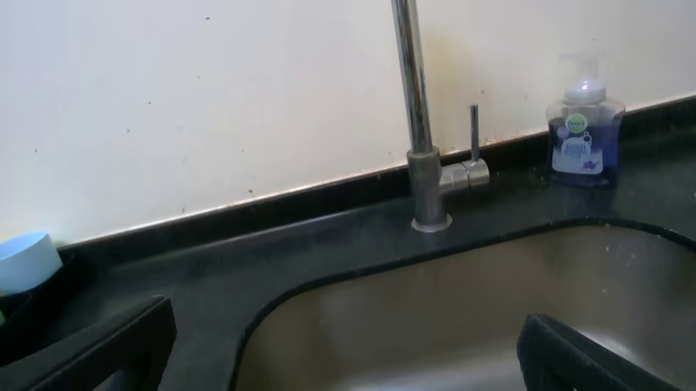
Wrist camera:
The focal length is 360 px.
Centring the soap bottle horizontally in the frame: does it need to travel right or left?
Left.
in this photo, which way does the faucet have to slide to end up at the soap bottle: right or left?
Right.
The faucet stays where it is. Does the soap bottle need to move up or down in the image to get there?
Down.
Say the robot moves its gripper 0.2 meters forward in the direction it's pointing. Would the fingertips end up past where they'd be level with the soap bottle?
No.
